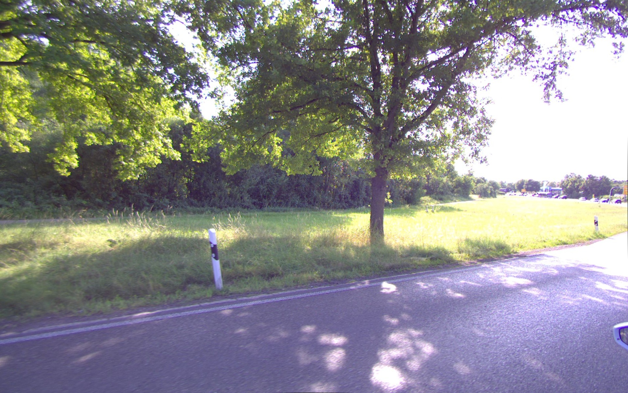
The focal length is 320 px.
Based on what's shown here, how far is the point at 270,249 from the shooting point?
8244mm

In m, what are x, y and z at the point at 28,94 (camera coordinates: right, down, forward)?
(-11.74, -4.09, 13.11)

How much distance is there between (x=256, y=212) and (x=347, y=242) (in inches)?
652

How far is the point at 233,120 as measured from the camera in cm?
1100

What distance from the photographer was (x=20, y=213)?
18400 mm

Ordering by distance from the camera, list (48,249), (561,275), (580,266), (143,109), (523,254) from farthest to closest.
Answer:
(143,109) > (523,254) > (48,249) > (580,266) > (561,275)

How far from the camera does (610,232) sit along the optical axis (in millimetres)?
16089

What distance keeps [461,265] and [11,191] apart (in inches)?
1021

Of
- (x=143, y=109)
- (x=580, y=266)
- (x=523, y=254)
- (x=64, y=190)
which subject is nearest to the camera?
(x=580, y=266)

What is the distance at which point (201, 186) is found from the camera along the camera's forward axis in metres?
27.8

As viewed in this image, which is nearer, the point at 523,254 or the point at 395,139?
the point at 523,254

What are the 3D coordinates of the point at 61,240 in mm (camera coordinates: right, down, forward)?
(-7349, 1155, 9264)

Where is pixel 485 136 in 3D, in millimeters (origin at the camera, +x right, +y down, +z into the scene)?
(7293, -2588, 13861)

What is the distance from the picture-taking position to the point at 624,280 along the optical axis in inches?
245

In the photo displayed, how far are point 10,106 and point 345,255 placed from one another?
49.4 feet

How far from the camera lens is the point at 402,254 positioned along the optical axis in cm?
894

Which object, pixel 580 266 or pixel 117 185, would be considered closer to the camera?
pixel 580 266

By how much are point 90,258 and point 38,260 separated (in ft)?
3.27

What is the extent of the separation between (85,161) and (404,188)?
1928 inches

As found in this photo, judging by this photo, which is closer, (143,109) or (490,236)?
(143,109)

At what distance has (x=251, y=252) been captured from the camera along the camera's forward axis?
772cm

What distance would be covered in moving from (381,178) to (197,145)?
23.1ft

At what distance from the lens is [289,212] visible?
27.7 meters
